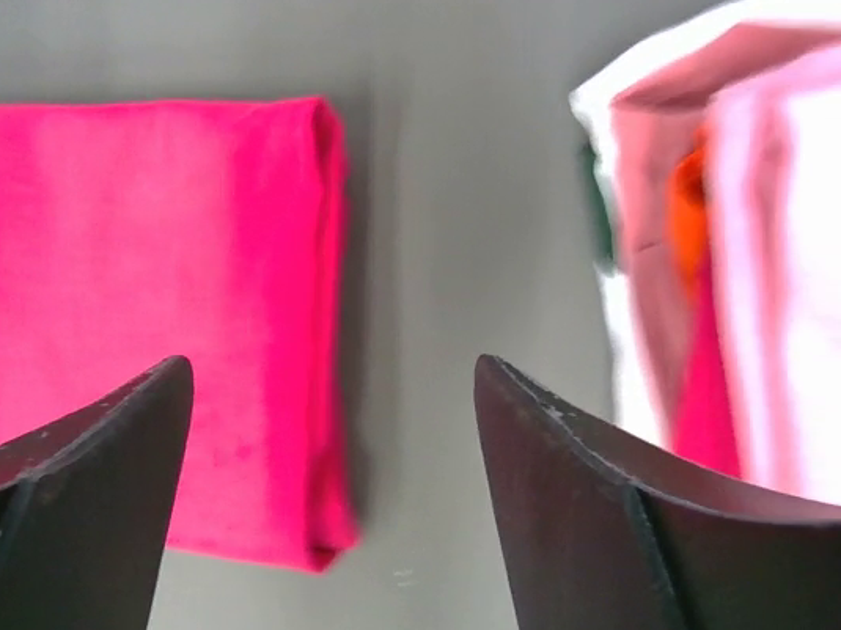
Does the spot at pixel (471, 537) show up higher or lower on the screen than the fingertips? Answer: The spot at pixel (471, 537) is lower in the picture.
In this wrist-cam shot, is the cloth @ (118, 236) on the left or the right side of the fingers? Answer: The cloth @ (118, 236)? left.
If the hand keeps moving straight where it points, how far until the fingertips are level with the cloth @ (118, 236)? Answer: Approximately 12.4 cm.
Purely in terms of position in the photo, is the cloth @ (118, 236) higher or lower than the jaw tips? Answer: The cloth @ (118, 236) is higher in the photo.
